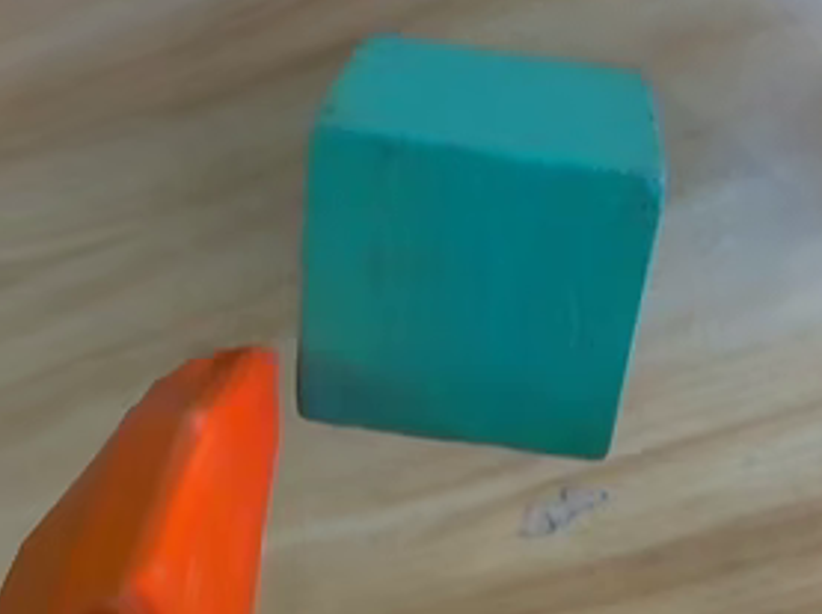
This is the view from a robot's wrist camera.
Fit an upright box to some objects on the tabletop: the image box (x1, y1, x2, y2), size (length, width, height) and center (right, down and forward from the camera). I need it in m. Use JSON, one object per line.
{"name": "green block", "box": [297, 39, 665, 457], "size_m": [0.042, 0.040, 0.041], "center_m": [0.010, -0.011, 0.157]}

